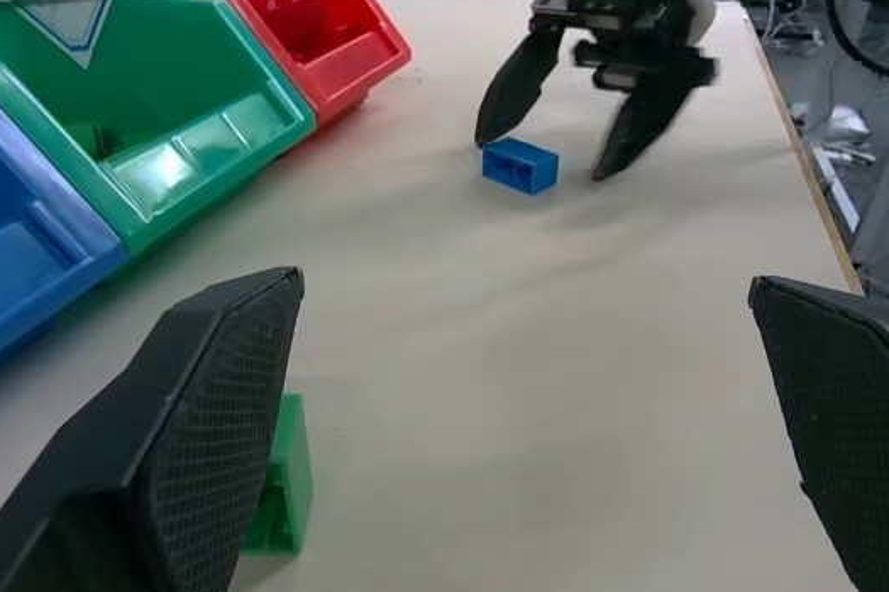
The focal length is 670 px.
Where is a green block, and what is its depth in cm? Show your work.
Location: (276, 528)
Opposite edges: (271, 553), (304, 425)
Apparent size = √((304 − 271)² + (553 − 425)²) = 132 px
Physical size ≈ 3.0 cm
Depth = focal length × physical size / apparent size = 670 × 3.0 / 132 = 15.2 cm
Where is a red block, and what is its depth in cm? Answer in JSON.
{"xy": [310, 9], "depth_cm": 36.8}
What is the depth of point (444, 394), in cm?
19.5
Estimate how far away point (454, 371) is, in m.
0.205
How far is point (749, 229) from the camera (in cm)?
29.2
